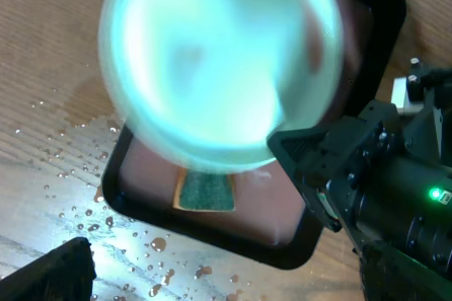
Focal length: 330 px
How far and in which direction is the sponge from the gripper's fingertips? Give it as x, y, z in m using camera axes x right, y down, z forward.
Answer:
(-0.020, 0.011, 0.193)
